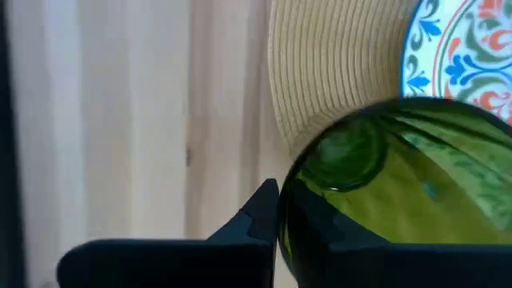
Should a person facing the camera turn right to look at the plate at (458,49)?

no

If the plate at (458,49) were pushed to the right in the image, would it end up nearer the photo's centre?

no

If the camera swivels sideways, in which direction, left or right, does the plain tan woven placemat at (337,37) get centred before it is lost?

right

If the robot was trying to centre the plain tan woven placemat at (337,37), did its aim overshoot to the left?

yes

